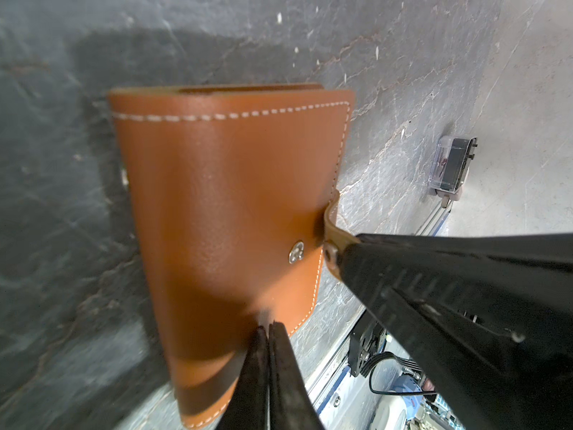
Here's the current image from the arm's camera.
[INFO] true distance the metal snap stud at (296, 252) to the point at (213, 376): 48 mm.
[INFO] camera-nearest of the point at (472, 247) and the metal snap stud at (296, 252): The point at (472, 247).
[INFO] depth at the point at (399, 280): 75 mm.
